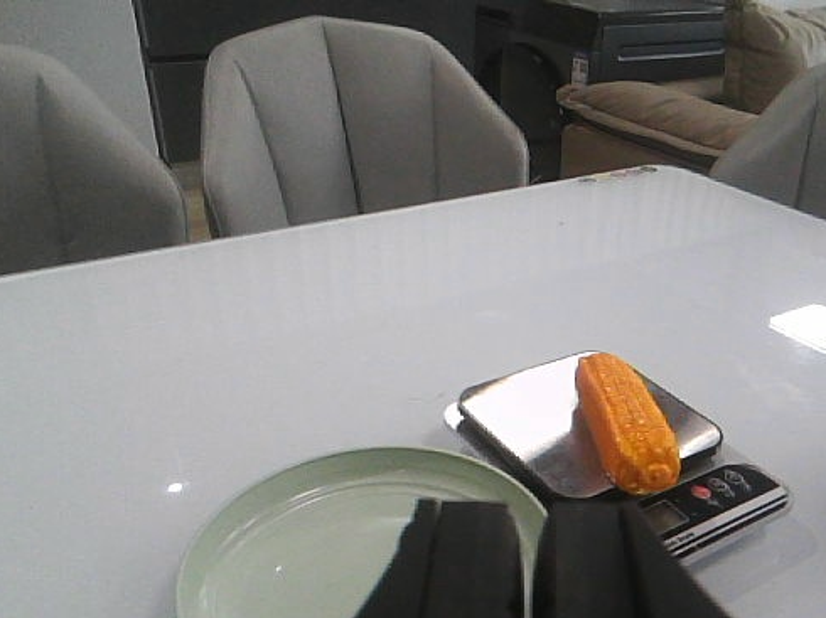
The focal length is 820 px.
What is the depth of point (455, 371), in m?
0.668
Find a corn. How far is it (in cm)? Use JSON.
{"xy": [636, 442], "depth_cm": 46.1}
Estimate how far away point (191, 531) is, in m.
0.492
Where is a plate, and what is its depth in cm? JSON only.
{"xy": [287, 563], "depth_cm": 45.8}
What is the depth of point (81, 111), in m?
1.008
